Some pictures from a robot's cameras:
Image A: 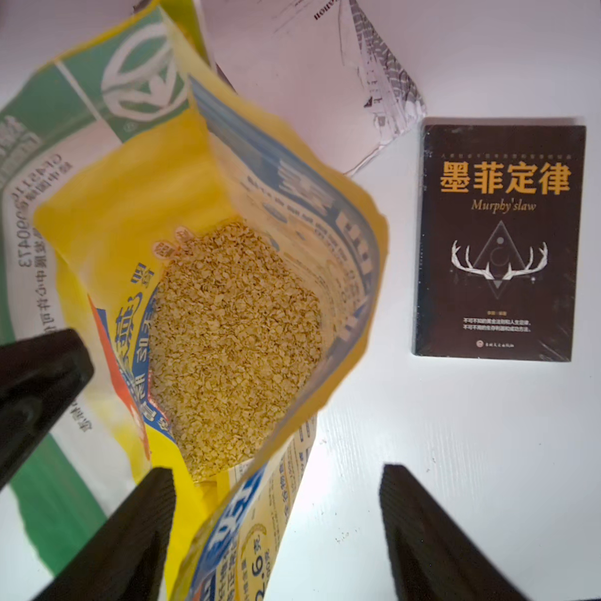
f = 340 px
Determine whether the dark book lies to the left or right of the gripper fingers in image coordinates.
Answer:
Right.
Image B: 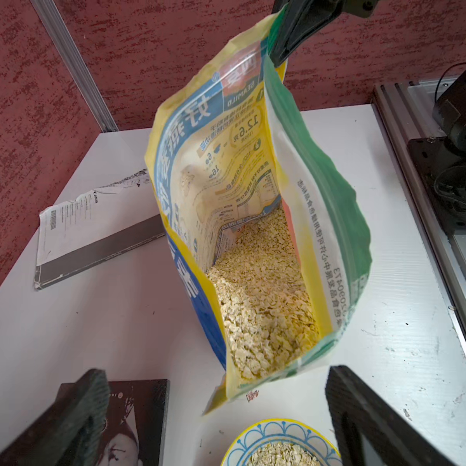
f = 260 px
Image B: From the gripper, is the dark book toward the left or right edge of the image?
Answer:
Left.
